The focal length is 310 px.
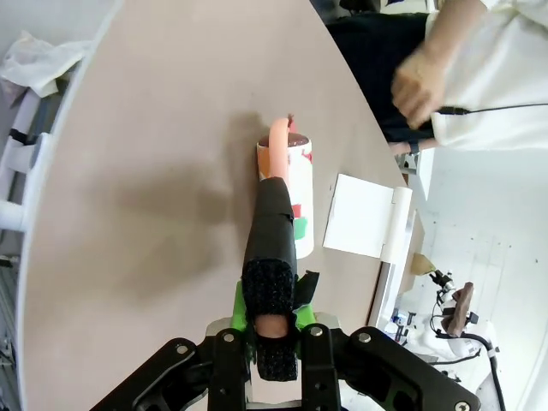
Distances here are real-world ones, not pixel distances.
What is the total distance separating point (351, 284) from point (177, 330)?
0.42 meters

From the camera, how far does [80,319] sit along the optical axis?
5.64 inches

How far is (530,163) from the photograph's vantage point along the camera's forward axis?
10.454 feet

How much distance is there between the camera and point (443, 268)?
12.157 ft

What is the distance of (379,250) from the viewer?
419 millimetres

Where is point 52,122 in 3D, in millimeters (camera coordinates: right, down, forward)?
(-110, -48, 116)

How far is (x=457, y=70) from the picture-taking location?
0.53 metres

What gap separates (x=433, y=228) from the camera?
12.757 feet

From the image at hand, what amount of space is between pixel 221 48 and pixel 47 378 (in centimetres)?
24.2

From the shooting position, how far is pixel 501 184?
3.48 meters

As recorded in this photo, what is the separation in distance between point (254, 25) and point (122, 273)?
0.696 feet

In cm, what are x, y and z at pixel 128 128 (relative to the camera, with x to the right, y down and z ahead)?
(-8.4, -5.2, 15.4)

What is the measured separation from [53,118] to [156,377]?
0.412 ft

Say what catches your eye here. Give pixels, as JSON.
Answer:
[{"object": "roller", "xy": [283, 181]}]

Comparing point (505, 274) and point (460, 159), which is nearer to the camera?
point (505, 274)

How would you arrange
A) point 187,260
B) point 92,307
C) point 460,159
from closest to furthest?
point 92,307 < point 187,260 < point 460,159

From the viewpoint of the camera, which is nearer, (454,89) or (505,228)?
(454,89)

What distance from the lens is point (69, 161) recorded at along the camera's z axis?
0.13 m
